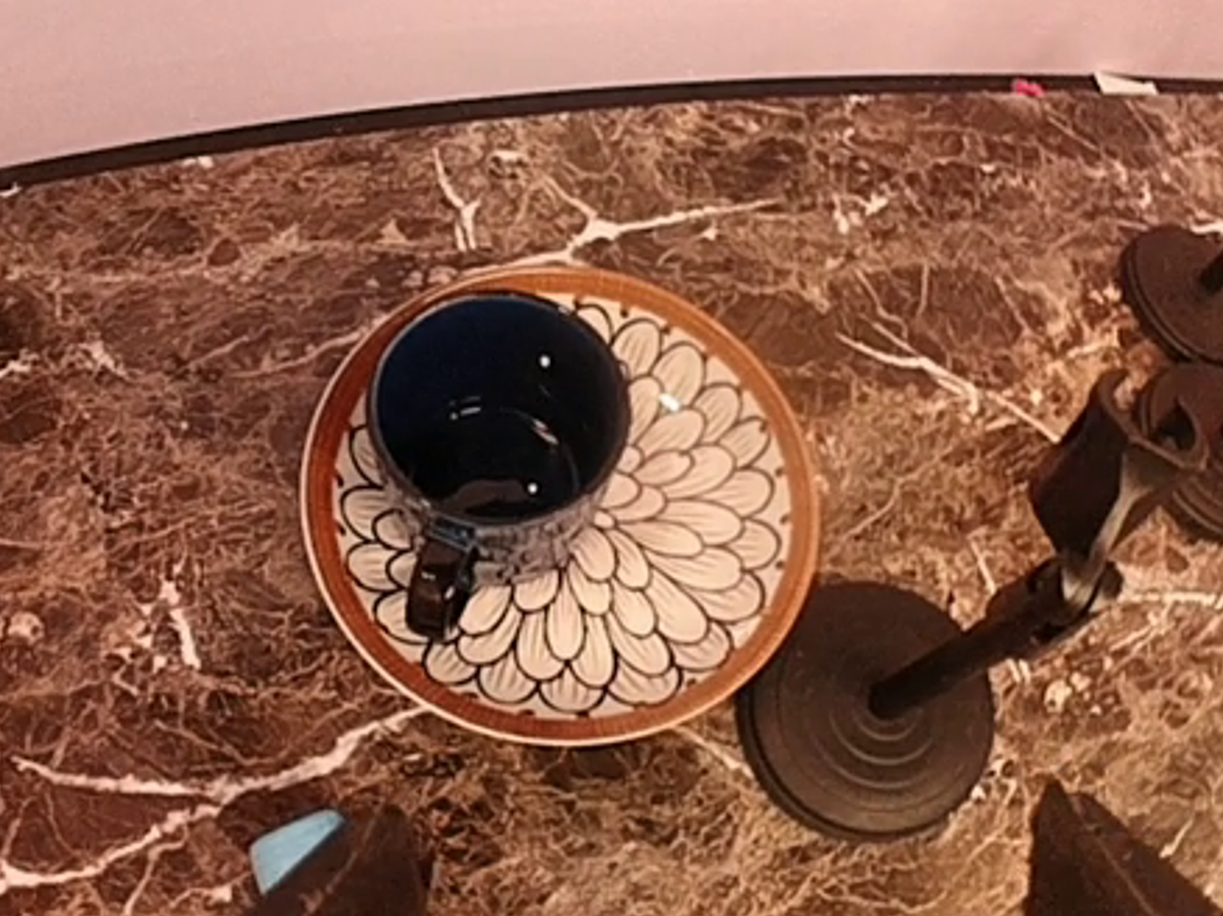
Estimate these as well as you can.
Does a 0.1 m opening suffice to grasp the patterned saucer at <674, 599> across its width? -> No
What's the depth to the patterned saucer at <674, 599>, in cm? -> 38.0 cm
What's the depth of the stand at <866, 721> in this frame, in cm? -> 35.6 cm
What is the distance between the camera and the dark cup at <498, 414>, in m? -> 0.377 m
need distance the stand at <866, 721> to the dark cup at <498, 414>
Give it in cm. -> 19.1 cm
